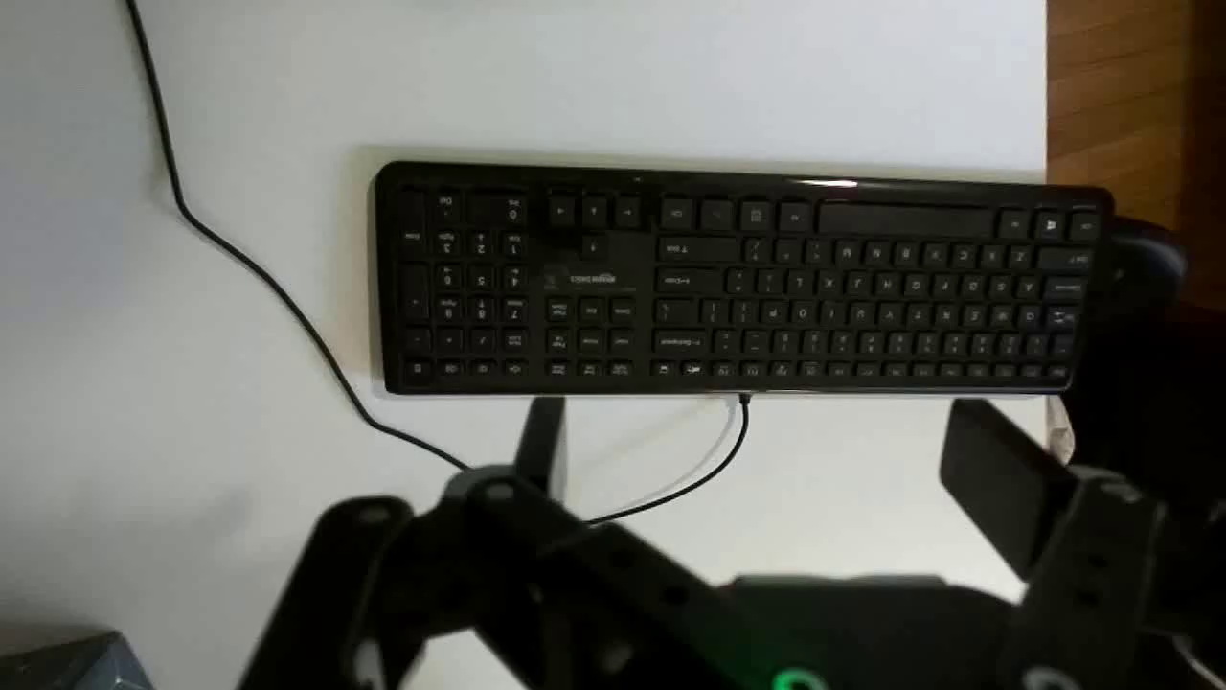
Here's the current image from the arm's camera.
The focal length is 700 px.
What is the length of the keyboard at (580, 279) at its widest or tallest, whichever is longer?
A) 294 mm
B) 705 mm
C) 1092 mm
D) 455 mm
D)
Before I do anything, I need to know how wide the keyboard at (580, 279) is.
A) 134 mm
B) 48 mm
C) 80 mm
A)
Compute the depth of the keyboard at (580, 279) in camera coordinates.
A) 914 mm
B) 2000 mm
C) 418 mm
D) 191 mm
C)
